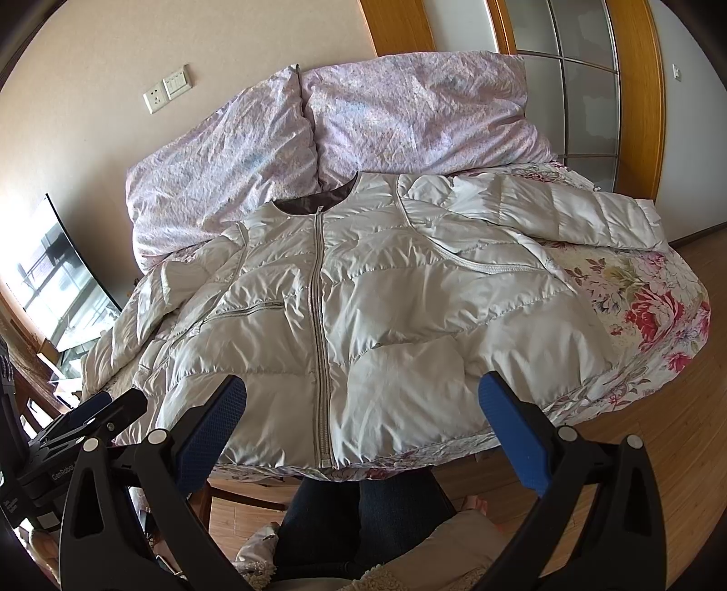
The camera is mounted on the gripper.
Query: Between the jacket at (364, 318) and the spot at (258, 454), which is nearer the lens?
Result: spot at (258, 454)
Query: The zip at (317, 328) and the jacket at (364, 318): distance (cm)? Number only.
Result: 5.6
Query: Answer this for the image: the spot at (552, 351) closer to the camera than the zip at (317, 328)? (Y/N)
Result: Y
